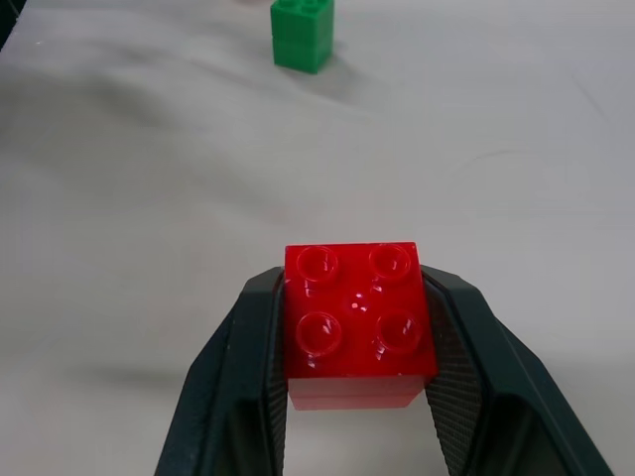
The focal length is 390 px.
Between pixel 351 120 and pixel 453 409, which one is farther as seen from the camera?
pixel 351 120

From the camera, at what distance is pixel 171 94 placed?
240mm

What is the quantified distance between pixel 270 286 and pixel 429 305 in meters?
0.032

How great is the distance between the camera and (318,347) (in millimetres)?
76

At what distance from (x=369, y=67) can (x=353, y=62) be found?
0.012 m

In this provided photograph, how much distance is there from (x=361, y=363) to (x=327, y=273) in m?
0.020

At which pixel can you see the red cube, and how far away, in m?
(359, 318), 0.080 m

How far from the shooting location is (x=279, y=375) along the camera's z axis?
0.068 meters

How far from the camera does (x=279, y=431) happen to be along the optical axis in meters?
0.066

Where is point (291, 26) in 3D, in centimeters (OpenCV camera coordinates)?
(-1.4, -12.8, 23.7)

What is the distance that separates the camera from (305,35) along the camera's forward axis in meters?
0.238

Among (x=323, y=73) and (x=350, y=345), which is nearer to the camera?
(x=350, y=345)

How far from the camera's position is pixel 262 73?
25.4cm

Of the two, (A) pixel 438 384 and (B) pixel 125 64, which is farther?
(B) pixel 125 64

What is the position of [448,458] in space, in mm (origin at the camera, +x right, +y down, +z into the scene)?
(25, 41, 72)

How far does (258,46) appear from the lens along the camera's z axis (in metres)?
0.272

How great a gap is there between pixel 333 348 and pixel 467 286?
3.0cm

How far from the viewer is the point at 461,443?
66mm
